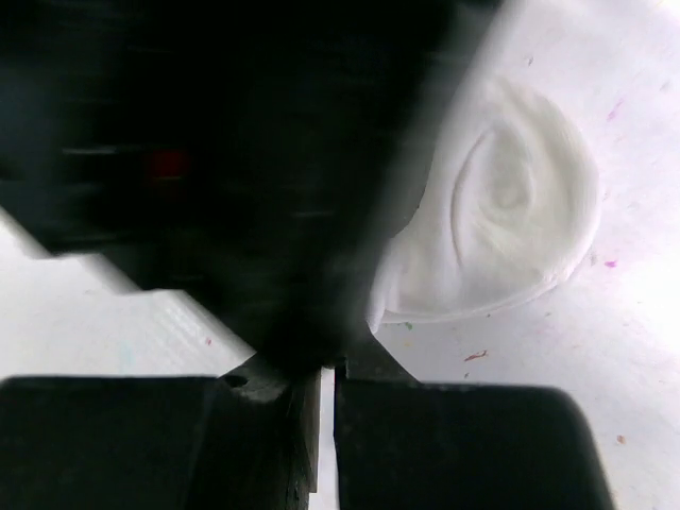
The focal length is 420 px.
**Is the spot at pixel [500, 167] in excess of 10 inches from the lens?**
no

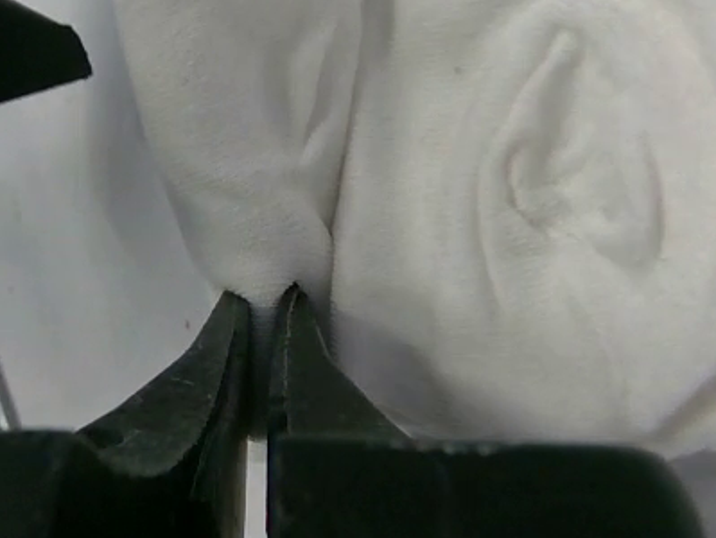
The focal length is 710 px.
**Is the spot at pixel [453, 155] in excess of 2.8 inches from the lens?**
yes

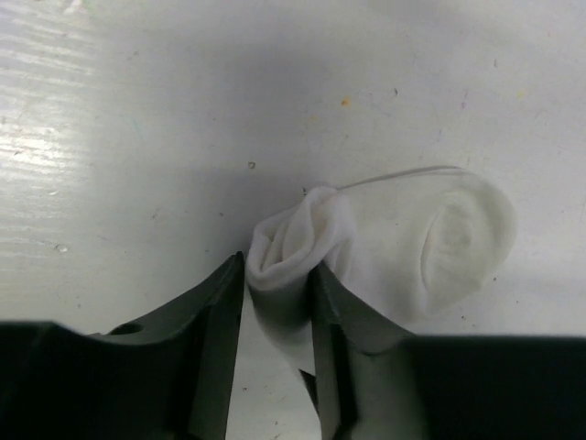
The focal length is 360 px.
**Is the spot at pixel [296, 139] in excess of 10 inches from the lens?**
no

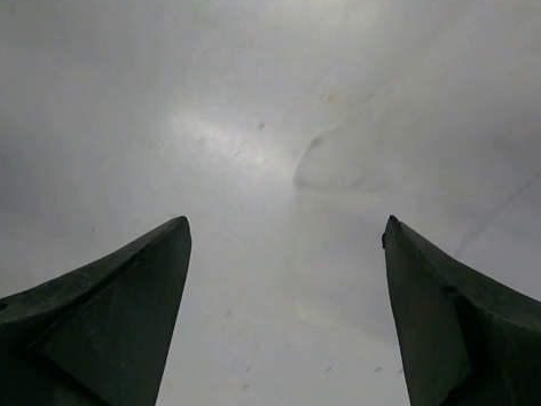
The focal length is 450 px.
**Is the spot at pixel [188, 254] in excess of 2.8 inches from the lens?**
yes

